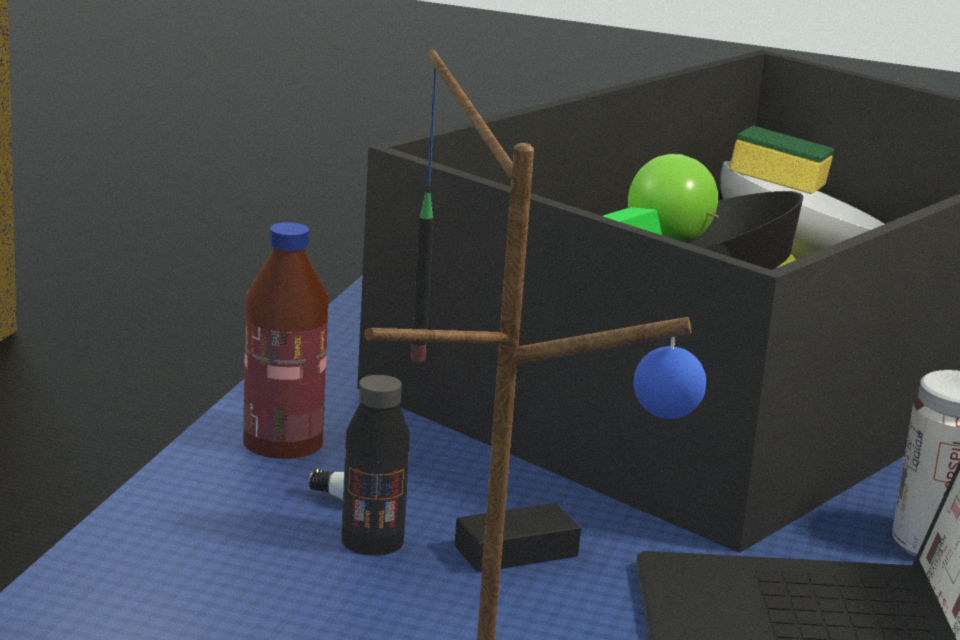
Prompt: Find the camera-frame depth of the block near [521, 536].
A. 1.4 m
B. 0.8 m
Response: A. 1.4 m

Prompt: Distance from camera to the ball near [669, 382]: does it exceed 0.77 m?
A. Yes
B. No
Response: A. Yes

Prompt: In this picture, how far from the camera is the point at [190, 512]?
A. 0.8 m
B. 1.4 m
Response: B. 1.4 m

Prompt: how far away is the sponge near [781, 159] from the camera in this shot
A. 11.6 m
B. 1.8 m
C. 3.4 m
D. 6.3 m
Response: B. 1.8 m

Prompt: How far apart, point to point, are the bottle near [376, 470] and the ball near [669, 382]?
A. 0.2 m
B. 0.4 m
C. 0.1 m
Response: B. 0.4 m

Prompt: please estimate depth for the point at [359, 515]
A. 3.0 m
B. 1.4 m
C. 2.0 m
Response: B. 1.4 m

